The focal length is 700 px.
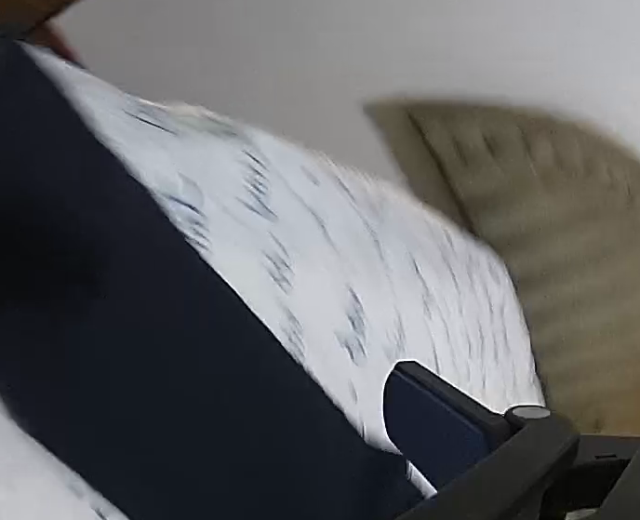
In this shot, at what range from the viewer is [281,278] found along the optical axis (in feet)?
1.053

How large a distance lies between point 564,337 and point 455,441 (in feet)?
3.477

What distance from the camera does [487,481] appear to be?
0.082 m

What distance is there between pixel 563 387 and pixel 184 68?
820 millimetres

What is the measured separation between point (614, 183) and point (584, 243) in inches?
3.94

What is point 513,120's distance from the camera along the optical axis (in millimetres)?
927

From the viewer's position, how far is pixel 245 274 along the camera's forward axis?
0.295 meters

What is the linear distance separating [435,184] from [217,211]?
72.1 cm

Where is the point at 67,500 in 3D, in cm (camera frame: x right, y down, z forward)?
(-6.7, 6.8, 17.7)

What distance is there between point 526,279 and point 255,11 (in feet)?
1.838

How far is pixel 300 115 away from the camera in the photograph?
3.171 feet

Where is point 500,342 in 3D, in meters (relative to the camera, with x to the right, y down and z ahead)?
(0.203, 0.092, 0.755)

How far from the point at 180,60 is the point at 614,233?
0.696 metres

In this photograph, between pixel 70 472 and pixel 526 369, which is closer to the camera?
pixel 70 472

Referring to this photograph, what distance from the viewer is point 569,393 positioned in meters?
1.166

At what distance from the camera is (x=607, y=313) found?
106.9cm

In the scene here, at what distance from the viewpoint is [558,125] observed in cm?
93.3

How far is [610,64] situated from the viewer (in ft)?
2.915

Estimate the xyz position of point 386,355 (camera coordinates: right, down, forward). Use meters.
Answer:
(0.040, 0.056, 0.405)
